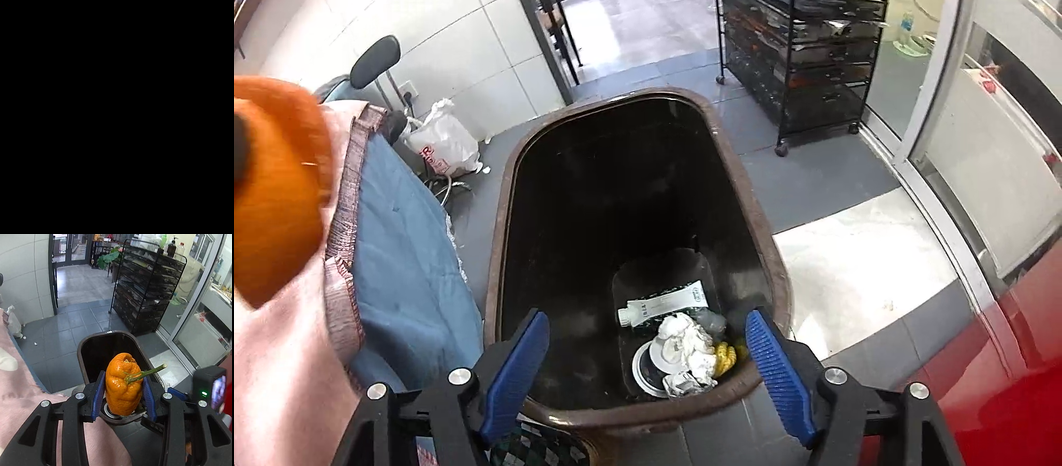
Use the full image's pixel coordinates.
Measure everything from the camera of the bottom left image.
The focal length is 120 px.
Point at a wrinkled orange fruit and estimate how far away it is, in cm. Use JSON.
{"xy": [123, 388], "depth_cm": 10.0}
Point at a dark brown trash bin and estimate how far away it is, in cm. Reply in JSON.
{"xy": [83, 360], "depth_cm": 33.8}
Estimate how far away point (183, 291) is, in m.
2.011
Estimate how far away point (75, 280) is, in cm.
229.2
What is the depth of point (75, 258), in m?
3.043
